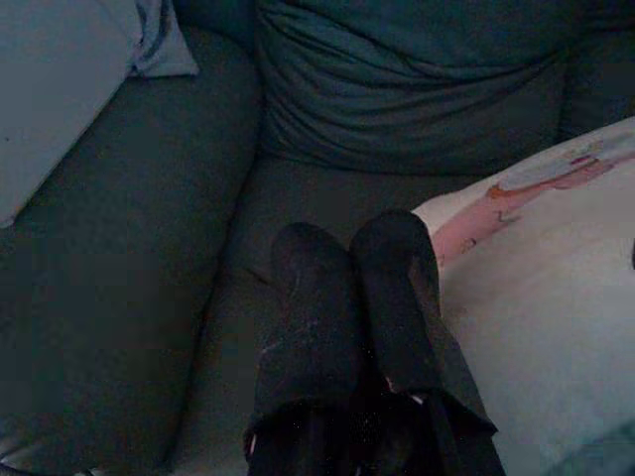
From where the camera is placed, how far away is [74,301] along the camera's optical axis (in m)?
0.303

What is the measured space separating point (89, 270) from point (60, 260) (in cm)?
2.2

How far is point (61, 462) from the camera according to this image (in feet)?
0.893

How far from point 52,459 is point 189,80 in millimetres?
413

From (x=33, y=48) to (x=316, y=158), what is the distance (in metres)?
0.376

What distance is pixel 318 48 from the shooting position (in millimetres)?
549

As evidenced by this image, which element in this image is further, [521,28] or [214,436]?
[521,28]

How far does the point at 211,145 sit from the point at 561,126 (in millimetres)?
556

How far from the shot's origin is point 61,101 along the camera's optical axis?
0.355 meters

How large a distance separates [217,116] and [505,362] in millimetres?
489

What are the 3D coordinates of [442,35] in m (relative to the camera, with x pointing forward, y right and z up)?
(0.535, 0.158, 0.272)

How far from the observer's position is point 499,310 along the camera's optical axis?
0.088 metres

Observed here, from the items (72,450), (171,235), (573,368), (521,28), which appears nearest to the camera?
(573,368)

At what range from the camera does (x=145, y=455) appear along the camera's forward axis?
315 mm

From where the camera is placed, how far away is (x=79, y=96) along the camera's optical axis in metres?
0.380

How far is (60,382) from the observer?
0.279 meters

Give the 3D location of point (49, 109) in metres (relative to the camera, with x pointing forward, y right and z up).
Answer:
(0.342, -0.232, 0.111)

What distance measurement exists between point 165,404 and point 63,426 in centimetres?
7.2

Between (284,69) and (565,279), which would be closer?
(565,279)

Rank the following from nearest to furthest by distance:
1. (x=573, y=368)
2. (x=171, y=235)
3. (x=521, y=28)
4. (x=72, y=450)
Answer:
(x=573, y=368)
(x=72, y=450)
(x=171, y=235)
(x=521, y=28)

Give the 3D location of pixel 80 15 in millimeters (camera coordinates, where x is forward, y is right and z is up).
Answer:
(370, -222, 207)

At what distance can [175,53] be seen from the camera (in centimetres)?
49.5
